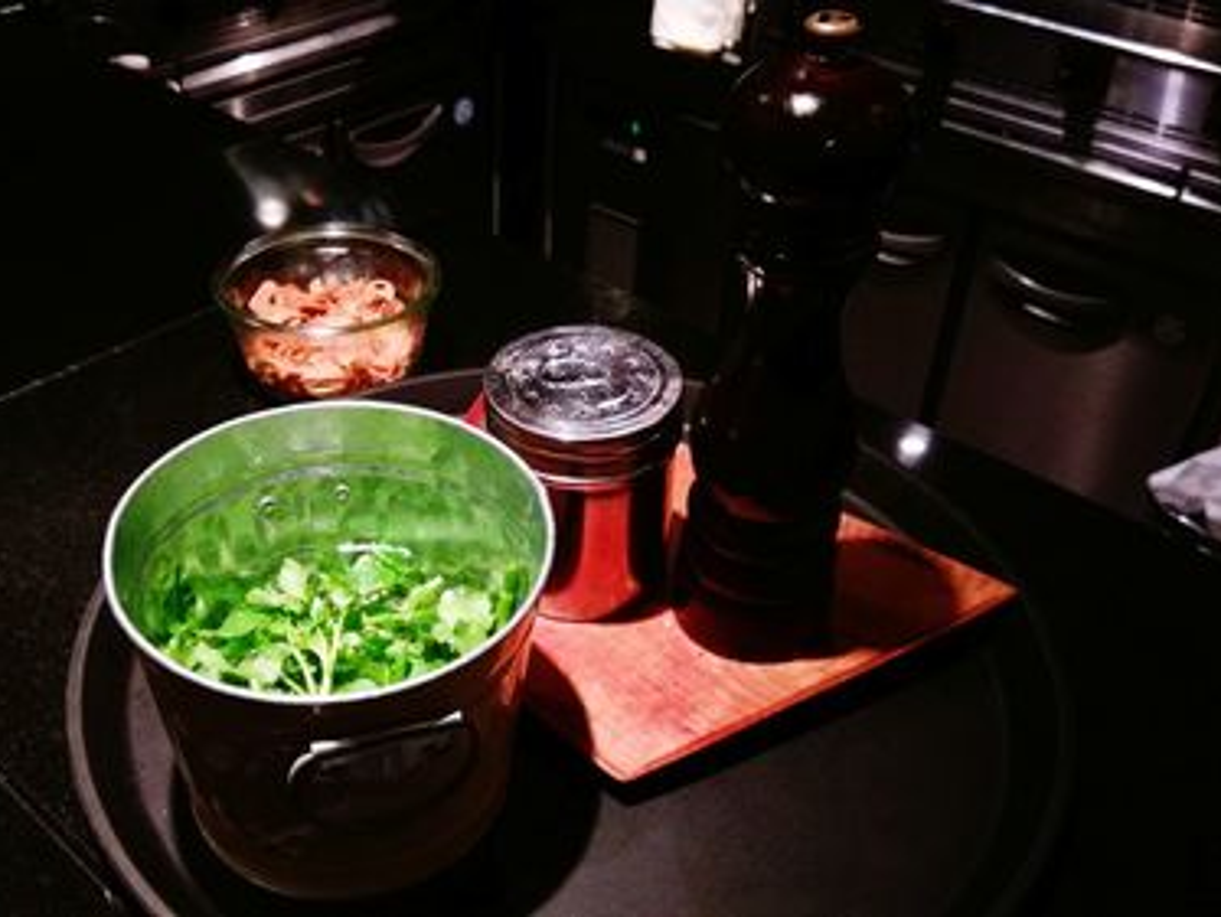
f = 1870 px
Q1. I'd like to know which is nearer the camera: the rim of metal pot at 344,696 or the wooden pepper mill at 788,324.
A: the rim of metal pot
B: the wooden pepper mill
A1. A

Q2. Next: the wooden cutting board at 716,683 or the glass bowl at 328,308, which is closer to the camera?
A: the wooden cutting board
B: the glass bowl
A2. A

Q3. Determine the distance from the wooden cutting board at 716,683 to the glass bowl at 328,308.
A: 69.5 centimeters
B: 34.2 centimeters
C: 16.8 centimeters
A3. B

Q4. Depth to the metal bucket at 344,742, please.
A: 32.3 centimeters
B: 58.5 centimeters
A4. B

Q5. More than 2.9 centimeters wide: is that true of the metal jar lid at 586,403?
A: Yes
B: No
A5. A

Q6. Give your best guess for how wide the metal bucket at 344,742 is.
A: 16.6 centimeters
B: 25.3 centimeters
A6. A

Q7. Estimate the true distance between the wooden pepper mill at 788,324 and the rim of metal pot at 344,696.
A: 30.4 centimeters
B: 21.4 centimeters
A7. B

Q8. What width must the gripper clear to close on the glass bowl at 328,308?
A: 10.6 centimeters
B: 18.7 centimeters
A8. A

